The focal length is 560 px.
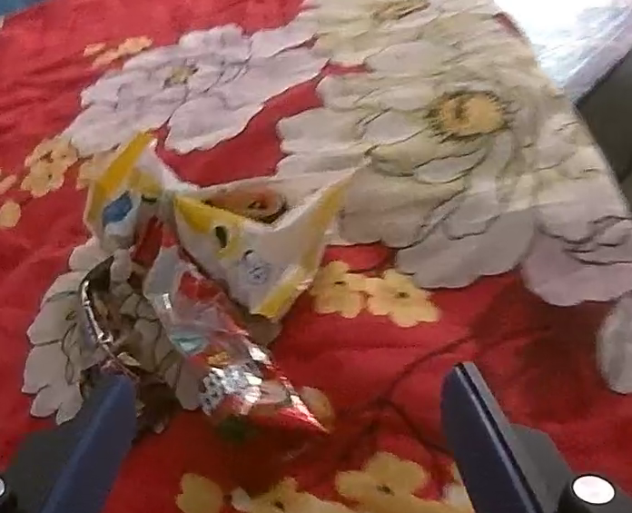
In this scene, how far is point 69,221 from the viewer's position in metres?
0.258

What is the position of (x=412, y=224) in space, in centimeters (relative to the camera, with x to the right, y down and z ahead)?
(3.8, -1.2, 21.6)

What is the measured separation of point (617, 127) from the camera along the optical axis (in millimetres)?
741

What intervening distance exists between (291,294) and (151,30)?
32.8 cm

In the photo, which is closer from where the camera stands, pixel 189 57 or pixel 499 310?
pixel 499 310

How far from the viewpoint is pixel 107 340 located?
0.622 ft

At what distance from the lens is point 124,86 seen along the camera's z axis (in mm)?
348

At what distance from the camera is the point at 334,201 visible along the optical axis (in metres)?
0.207

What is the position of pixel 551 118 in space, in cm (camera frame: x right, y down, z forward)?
(11.3, -6.5, 24.5)

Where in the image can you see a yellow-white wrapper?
(244, 230)

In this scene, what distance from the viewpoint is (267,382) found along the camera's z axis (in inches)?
6.37

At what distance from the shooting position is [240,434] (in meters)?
0.162

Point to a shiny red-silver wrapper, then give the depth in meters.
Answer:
[231,361], 0.166 meters

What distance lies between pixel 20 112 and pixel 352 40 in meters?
0.240

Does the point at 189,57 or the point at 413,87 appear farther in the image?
the point at 189,57

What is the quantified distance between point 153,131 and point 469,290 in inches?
7.77

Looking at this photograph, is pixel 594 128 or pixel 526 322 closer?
pixel 526 322

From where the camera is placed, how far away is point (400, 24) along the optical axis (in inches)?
13.27

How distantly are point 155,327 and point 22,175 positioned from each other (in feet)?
0.547
